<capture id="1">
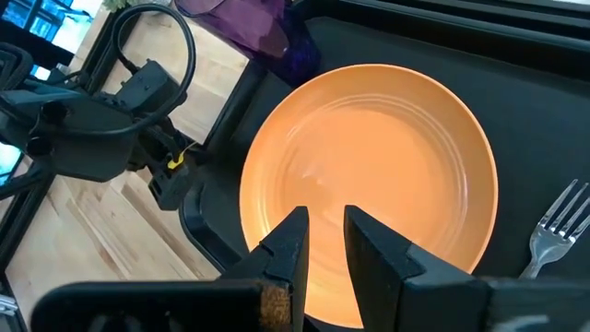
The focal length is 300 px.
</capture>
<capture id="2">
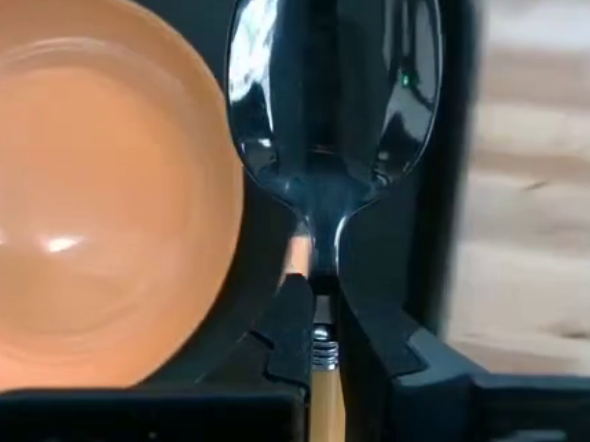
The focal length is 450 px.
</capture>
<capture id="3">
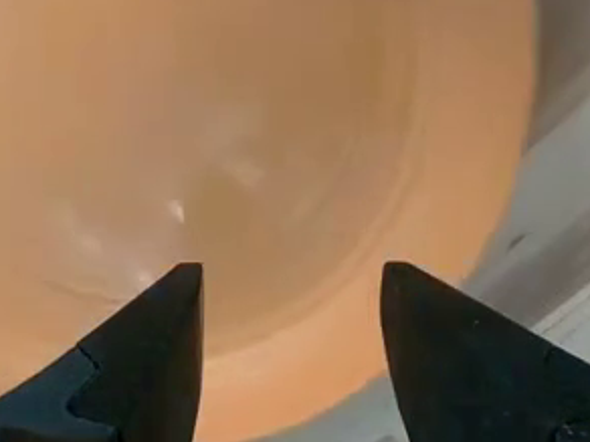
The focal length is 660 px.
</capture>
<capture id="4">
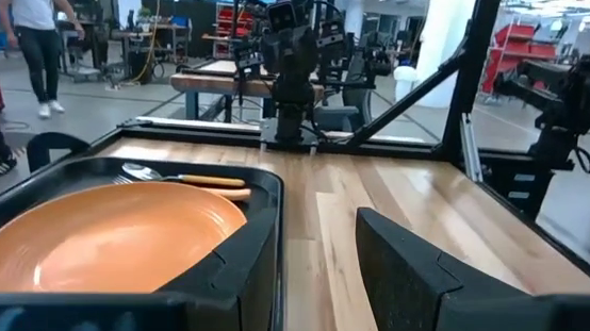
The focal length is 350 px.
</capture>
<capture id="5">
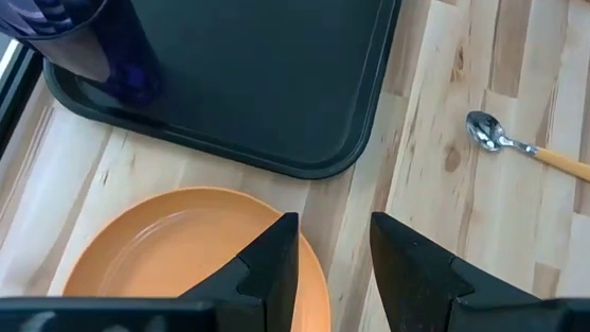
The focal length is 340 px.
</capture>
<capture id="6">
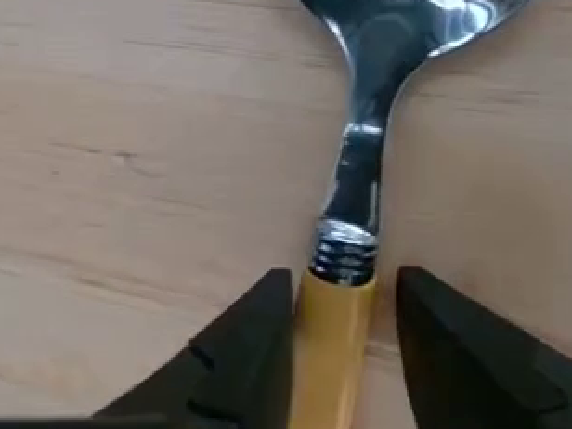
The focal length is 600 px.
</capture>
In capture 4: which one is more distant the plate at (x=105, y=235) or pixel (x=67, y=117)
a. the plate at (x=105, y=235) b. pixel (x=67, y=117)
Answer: b
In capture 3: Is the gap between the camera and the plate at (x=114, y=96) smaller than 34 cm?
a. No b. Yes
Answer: b
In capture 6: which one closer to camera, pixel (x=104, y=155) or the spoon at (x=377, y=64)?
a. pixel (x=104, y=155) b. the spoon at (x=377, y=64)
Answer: b
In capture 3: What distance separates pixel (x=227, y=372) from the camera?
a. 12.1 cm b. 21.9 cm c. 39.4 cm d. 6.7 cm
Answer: b
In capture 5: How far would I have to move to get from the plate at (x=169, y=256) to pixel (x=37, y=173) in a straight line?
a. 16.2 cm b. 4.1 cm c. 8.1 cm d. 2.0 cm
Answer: a
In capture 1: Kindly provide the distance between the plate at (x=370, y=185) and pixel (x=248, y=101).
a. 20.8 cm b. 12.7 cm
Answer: a
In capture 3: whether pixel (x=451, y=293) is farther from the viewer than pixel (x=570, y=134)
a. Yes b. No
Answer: b
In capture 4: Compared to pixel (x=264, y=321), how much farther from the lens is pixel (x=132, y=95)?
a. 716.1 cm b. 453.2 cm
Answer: b
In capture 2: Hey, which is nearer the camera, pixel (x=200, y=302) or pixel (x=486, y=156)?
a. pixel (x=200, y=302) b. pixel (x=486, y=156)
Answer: a
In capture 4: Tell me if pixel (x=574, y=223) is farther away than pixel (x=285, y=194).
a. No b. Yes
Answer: b
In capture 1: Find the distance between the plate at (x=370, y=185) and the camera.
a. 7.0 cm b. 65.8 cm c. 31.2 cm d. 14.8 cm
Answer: c
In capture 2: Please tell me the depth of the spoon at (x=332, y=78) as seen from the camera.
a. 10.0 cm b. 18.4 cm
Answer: a
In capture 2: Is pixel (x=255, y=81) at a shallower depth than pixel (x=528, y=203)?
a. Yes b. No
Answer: a
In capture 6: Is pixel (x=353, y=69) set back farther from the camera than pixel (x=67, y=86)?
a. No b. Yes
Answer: a
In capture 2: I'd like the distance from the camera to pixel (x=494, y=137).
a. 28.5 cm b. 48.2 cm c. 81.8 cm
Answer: a
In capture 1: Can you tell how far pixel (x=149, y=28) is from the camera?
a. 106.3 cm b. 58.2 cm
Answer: b
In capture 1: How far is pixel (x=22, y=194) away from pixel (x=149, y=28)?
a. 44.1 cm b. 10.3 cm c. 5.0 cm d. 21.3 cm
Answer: a
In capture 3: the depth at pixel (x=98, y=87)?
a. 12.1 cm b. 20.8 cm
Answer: b
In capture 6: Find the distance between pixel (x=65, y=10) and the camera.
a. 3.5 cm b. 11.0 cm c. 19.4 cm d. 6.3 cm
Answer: b
